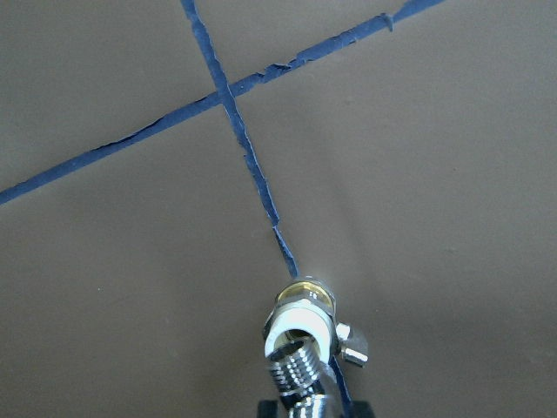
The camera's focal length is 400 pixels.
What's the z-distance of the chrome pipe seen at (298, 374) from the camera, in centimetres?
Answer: 17cm
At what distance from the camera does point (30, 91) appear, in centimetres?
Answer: 33cm
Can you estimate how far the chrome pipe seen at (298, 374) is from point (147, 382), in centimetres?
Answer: 21cm
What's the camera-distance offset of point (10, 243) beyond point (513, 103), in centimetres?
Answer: 7cm
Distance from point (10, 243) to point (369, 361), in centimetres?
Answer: 31cm
